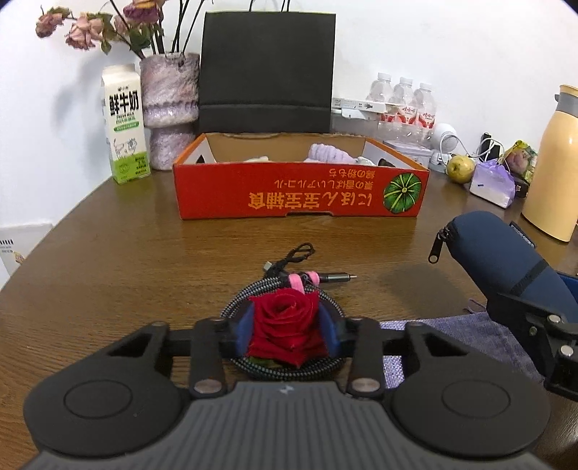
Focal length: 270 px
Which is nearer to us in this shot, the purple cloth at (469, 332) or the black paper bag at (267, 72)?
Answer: purple cloth
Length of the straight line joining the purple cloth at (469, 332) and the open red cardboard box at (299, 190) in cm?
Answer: 23.3
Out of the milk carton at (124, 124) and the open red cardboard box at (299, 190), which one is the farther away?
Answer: milk carton
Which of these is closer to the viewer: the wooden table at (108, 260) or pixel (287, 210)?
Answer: wooden table at (108, 260)
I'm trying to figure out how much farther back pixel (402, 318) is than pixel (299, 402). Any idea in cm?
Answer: 14.0
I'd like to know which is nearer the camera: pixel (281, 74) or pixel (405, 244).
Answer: pixel (405, 244)
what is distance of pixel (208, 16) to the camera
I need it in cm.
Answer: 35.6
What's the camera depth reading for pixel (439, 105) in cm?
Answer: 58.5
